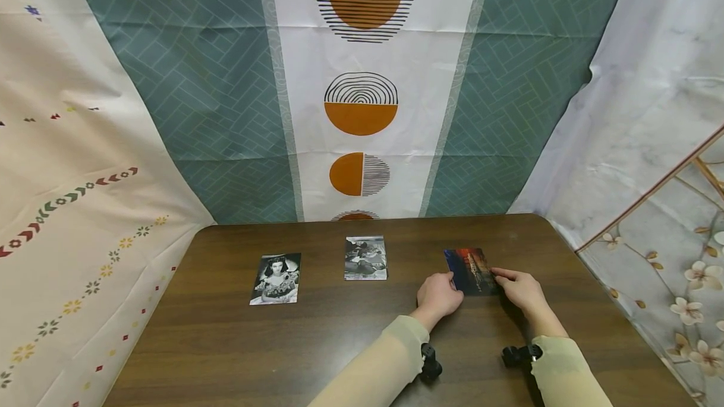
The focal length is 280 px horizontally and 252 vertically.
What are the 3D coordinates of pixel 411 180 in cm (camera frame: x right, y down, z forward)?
(12.8, -6.5, 72.4)

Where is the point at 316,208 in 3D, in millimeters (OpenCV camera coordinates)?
(-125, 14, 774)

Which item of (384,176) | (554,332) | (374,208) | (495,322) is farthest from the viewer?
(374,208)

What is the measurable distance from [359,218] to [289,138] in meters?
0.326

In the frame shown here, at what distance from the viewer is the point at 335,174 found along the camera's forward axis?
2.292 ft

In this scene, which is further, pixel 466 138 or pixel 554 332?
pixel 466 138

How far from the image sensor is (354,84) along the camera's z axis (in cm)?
55.5

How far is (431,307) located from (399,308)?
0.394 feet

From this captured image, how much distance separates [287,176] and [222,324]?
15.10 inches

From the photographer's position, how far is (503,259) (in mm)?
695

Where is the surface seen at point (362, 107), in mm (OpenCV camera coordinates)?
(1, -224, 584)

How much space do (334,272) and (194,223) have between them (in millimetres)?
399

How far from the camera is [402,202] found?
77.3 cm

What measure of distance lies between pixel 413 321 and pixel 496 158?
1.553ft

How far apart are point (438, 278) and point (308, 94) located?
499 mm

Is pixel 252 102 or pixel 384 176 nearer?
pixel 252 102

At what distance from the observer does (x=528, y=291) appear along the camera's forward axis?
541mm

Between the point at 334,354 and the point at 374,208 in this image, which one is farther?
the point at 374,208

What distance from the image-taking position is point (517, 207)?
2.629 feet

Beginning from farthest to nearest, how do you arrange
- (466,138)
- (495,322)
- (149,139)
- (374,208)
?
(374,208) → (466,138) → (495,322) → (149,139)

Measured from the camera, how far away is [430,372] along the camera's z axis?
0.468 meters

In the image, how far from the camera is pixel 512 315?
0.590 m

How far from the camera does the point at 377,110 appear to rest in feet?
1.931
